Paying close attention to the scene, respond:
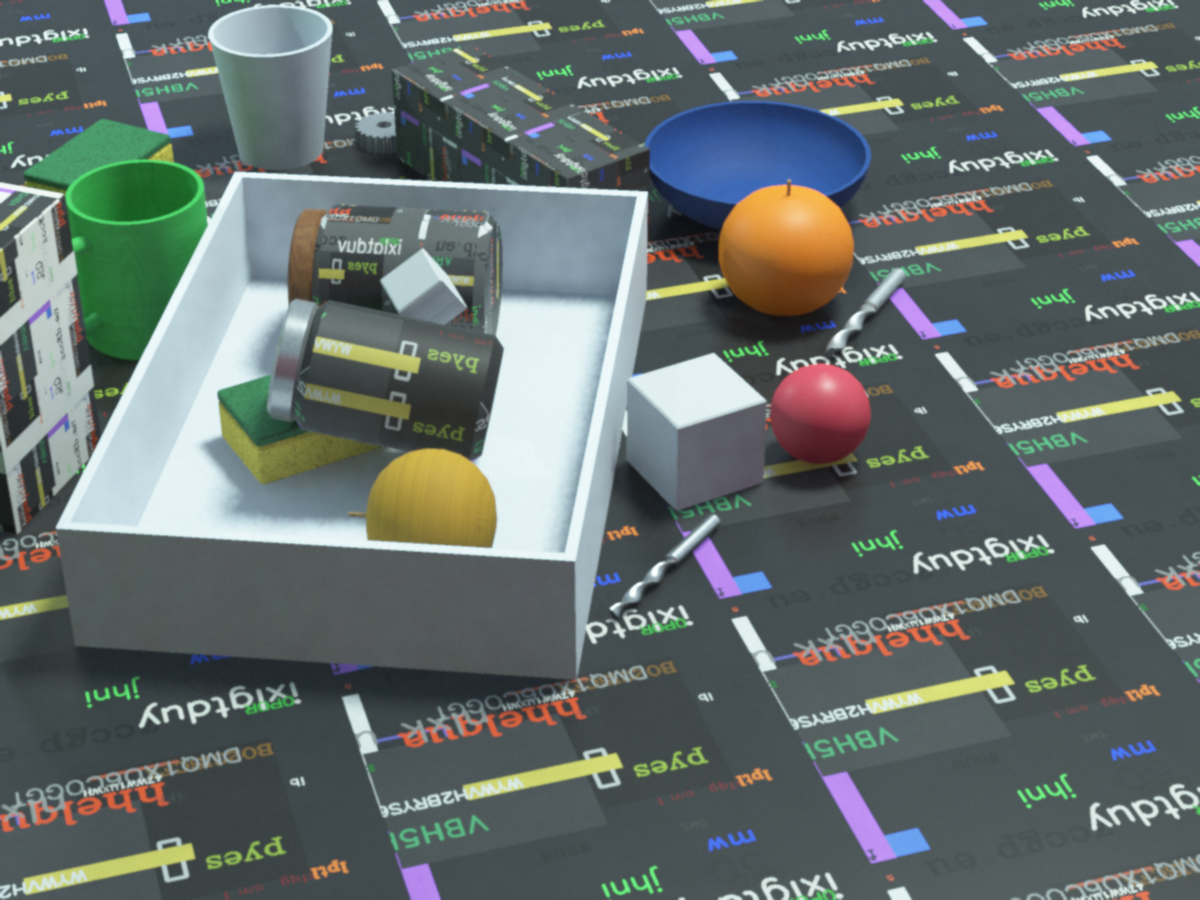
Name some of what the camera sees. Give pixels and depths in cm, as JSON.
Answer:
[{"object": "ball", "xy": [820, 414], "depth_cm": 132.1}, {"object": "box", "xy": [506, 129], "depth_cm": 155.5}]

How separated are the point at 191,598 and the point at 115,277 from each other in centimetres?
29.7

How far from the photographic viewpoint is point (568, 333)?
147.1cm

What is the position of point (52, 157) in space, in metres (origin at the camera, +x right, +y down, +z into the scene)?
(-0.366, -0.196, 1.592)

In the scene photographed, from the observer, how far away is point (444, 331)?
4.263 feet

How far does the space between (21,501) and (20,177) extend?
1.376 ft

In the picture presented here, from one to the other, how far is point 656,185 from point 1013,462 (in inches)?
13.37

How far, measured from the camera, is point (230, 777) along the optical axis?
1142mm

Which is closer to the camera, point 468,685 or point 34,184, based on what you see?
point 468,685

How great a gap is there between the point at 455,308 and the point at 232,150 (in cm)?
38.2

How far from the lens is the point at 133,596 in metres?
1.20

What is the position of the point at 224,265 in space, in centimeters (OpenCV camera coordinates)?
(-23.0, -11.3, 146.0)

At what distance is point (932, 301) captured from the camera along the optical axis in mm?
1507

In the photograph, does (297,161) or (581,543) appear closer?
(581,543)

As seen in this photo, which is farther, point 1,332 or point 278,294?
point 278,294

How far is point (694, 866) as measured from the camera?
109.1 centimetres

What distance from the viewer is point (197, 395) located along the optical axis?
141.4 centimetres

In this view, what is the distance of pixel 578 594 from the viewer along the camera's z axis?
1.19 metres
